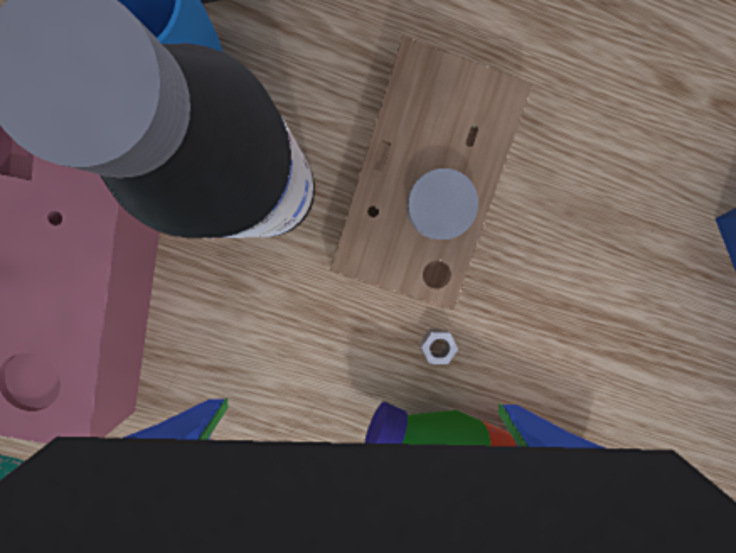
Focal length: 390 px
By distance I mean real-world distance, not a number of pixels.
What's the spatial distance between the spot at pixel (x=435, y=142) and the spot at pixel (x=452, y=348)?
Approx. 12 centimeters
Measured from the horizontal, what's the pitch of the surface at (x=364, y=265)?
Approx. 0°
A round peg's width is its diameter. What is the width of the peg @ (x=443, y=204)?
Approx. 4 centimeters
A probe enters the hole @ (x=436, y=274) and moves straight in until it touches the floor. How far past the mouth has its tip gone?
Approx. 1 centimeter
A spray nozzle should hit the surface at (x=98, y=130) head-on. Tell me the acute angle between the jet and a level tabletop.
Approx. 90°
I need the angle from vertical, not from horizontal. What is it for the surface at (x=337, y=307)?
Approx. 90°
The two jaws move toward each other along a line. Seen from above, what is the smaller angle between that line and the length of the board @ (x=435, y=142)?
Approx. 73°
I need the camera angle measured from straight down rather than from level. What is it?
Approx. 7°
